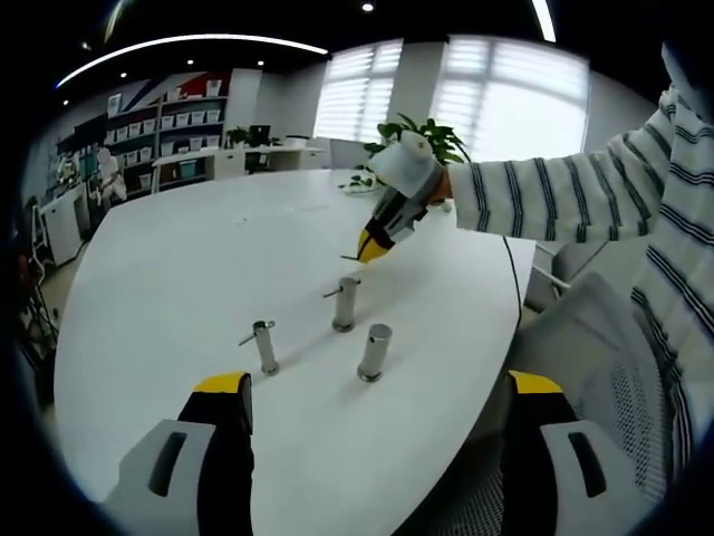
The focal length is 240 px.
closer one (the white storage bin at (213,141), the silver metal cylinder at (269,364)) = silver metal cylinder
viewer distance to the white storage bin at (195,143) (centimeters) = 318
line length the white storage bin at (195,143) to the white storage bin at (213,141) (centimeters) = 40
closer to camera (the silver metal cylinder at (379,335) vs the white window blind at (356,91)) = silver metal cylinder
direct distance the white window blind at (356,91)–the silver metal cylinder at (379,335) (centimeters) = 401
